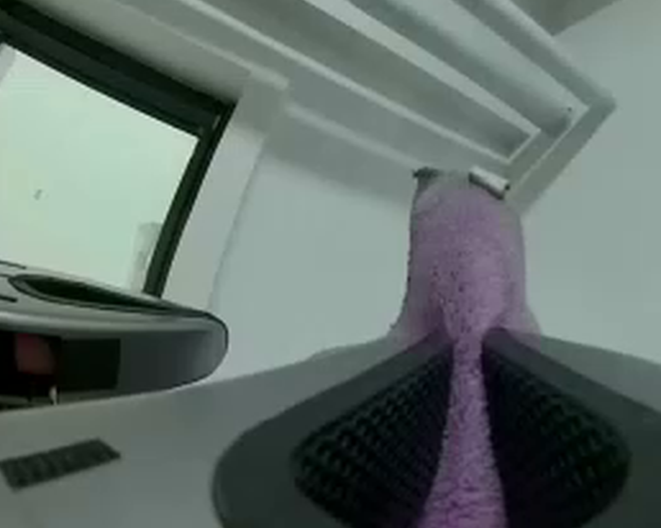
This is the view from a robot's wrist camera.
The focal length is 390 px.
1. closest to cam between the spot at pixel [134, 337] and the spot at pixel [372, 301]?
the spot at pixel [134, 337]
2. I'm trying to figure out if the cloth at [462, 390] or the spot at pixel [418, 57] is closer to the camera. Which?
the cloth at [462, 390]
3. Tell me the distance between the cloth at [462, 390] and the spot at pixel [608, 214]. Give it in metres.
1.116 metres
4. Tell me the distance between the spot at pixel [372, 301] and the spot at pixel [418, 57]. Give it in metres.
0.778 metres
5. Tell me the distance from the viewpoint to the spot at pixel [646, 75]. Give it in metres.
0.797 metres
